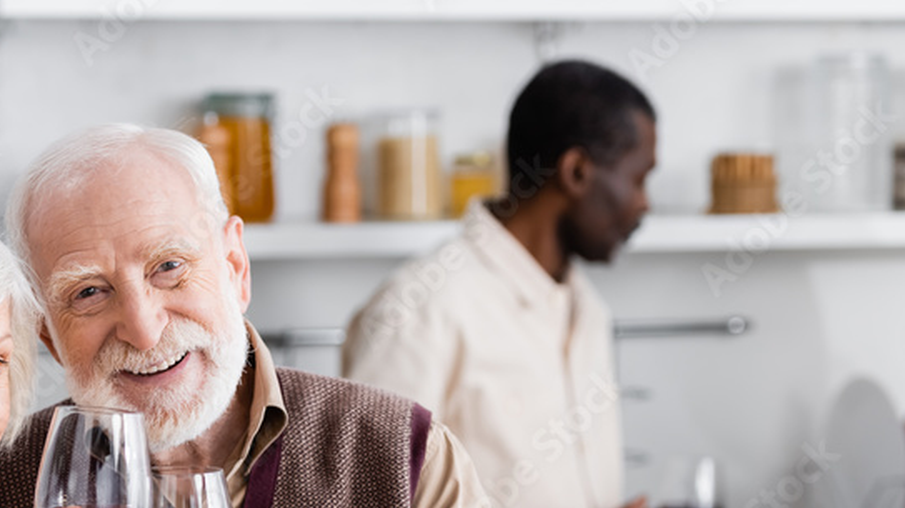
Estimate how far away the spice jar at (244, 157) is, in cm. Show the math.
Edges: (245, 92), (246, 222)
Physical span ≈ 23.7 cm
Span in the image = sqrt((246 - 245)^2 + (222 - 92)^2) = 130 px
Focal length ≈ 1810 px
Distance = focal length * physical span / span in the image = 1810 * 23.7 / 130 = 330.0 cm
